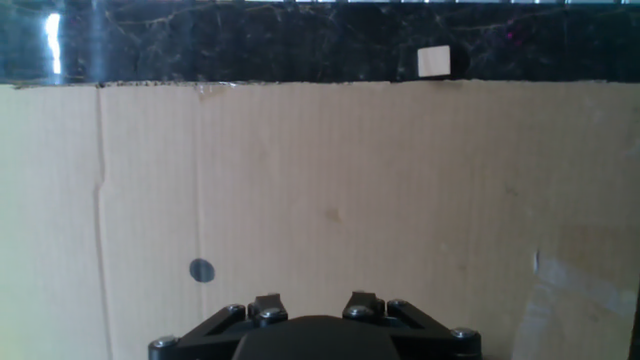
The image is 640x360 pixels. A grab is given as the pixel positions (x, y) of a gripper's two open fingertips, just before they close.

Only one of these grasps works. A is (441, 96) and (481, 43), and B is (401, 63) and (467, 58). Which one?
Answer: B

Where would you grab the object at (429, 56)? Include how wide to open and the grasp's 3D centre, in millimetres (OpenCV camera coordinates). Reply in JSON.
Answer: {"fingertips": [[406, 67], [462, 57]], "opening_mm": 40, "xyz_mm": [82, -83, 333]}

